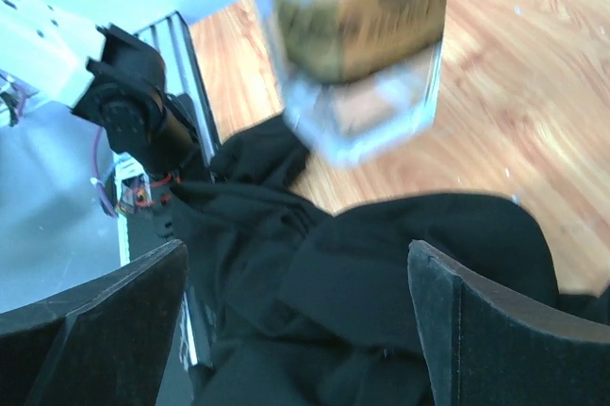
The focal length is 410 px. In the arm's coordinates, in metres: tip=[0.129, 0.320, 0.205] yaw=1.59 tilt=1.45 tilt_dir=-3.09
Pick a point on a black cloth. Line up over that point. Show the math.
Black cloth: pixel (298, 271)
Going straight down, the gripper lands at: (358, 335)
Offset right in the image ≈ -0.044 m
Offset up in the image ≈ 0.052 m
Image right, in the arm's axes = (cos(yaw), sin(yaw)) = (cos(1.59), sin(1.59)) = (-0.019, 1.000)
Image up, in the arm's axes = (-sin(yaw), cos(yaw)) = (-1.000, -0.019)
Move = offset right · image right + offset up · image up = -0.044 · (-0.019, 1.000) + 0.052 · (-1.000, -0.019) = (-0.051, -0.045) m
Goal = tip + move = (0.129, 0.320) + (-0.051, -0.045) = (0.078, 0.275) m
Length of the move = √((-0.051)² + (-0.045)²) = 0.068 m
Lined up to begin with (within 0.02 m)? 0.068 ≥ 0.02, so no
